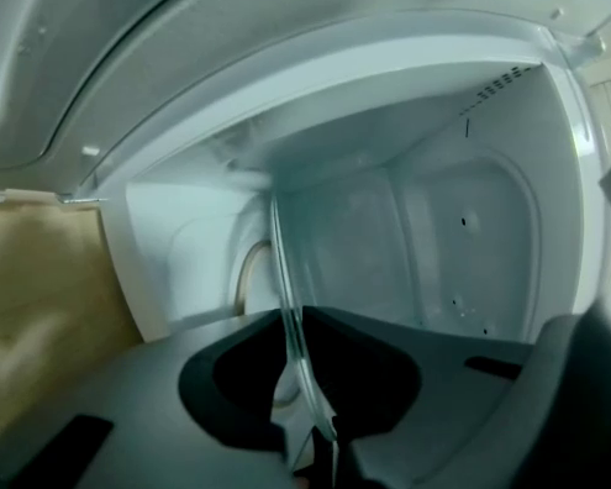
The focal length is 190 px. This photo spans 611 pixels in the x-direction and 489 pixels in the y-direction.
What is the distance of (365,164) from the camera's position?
0.22 metres

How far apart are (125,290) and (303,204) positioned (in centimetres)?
21.0

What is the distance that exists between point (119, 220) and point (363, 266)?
0.861ft

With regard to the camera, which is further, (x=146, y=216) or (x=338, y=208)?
(x=338, y=208)

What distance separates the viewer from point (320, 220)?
0.25m

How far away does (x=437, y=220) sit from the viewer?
0.19m

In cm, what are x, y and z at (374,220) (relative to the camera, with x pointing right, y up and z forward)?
(9.2, 3.1, 24.0)

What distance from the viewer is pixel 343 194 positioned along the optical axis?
24.0 cm

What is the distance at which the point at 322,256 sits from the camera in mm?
256

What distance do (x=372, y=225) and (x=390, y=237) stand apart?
35mm

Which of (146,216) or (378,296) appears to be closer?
(146,216)

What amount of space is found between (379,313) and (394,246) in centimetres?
10.0

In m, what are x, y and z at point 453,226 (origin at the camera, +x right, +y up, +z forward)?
(0.165, 0.015, 0.178)

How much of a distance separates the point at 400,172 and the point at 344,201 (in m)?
0.09

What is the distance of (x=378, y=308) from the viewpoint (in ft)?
0.87

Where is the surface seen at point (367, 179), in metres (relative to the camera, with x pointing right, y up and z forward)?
(0.083, 0.084, 0.232)

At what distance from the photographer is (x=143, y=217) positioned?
92 millimetres

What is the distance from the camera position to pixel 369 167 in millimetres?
222

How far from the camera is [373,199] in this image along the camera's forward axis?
23.6 centimetres

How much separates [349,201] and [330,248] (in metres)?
0.07
